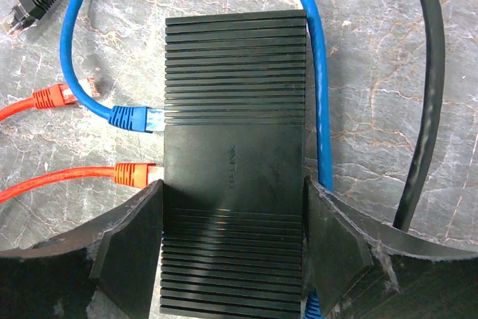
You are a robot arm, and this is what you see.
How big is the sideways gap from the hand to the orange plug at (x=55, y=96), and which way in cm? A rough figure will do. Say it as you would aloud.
left: eleven centimetres
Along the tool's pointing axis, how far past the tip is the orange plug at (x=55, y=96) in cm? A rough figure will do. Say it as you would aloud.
six centimetres
